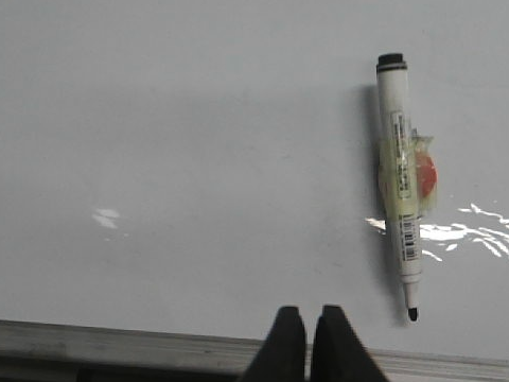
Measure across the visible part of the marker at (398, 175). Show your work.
Actual span ≈ 12.5 cm
Edge pixels: (392, 53), (405, 300)
Apparent span = √((405 - 392)² + (300 - 53)²) = 247 px
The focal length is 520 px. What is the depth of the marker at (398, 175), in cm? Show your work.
Depth = focal length · actual span / apparent span = 520 · 12.5 / 247 = 26.3 cm
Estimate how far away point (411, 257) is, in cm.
26.4
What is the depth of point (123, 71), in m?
0.286
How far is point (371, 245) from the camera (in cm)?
28.4
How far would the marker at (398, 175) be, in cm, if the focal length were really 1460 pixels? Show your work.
Depth = focal length · actual span / apparent span = 1460 · 12.5 / 247 = 73.9 cm
